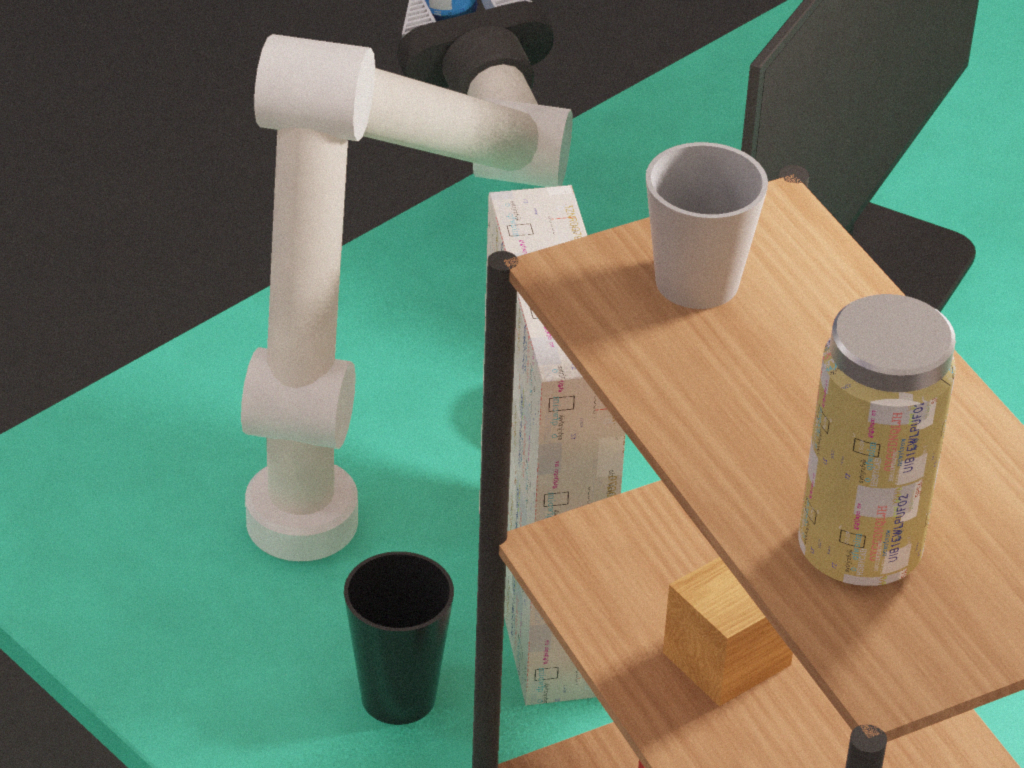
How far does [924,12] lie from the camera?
230.1 cm

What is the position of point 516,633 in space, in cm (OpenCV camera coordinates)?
(0.3, 17.9, 203.8)

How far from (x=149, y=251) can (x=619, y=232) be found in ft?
7.318

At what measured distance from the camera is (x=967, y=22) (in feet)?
8.014

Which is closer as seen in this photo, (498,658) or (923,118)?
(498,658)

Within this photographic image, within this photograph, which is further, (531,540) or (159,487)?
(159,487)

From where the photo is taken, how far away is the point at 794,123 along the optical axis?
207.6 cm

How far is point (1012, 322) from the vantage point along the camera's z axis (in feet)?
7.735

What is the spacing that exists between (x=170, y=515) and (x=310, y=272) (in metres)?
0.268

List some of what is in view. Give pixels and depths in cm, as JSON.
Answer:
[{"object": "block", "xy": [720, 634], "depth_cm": 168.3}]

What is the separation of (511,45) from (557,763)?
649 mm

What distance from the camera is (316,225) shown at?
1984 millimetres

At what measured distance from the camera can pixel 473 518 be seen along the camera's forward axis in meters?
2.168

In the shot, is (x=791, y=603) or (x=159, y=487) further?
(x=159, y=487)

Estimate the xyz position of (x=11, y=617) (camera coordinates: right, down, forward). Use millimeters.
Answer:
(-365, 171, 2078)

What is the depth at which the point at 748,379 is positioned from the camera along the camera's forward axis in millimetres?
1596

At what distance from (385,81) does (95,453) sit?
0.405 m

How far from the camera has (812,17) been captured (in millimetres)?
2025
